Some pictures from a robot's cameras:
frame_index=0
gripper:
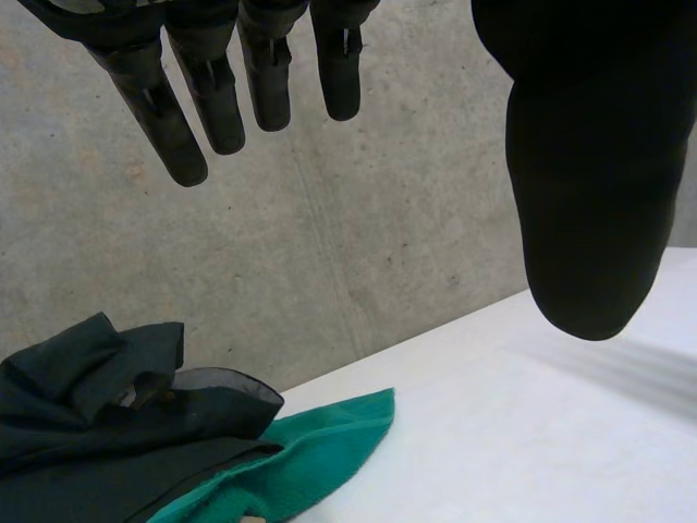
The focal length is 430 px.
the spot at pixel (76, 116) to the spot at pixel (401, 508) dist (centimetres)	65.0
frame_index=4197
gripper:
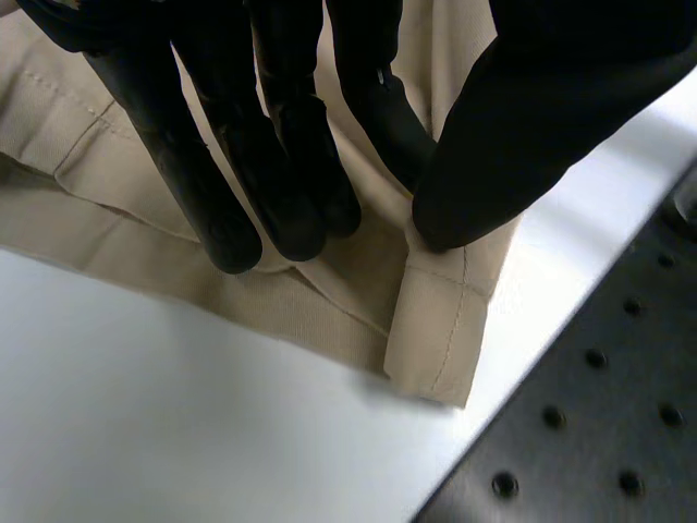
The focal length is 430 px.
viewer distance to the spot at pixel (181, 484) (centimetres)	19.1
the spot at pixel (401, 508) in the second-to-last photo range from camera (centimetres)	38.0
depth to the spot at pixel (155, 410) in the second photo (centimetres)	20.6
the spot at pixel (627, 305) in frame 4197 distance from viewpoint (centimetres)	21.6
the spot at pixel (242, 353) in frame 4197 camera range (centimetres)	21.7
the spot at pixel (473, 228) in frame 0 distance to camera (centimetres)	81.4
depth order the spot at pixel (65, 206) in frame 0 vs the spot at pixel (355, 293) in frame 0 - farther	spot at pixel (355, 293) in frame 0
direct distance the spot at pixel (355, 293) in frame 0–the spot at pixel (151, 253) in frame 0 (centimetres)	33.5
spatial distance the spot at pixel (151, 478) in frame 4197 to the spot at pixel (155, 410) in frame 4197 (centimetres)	3.0
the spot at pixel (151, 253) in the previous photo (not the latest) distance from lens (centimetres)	64.7
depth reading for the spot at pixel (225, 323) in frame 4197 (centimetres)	22.5
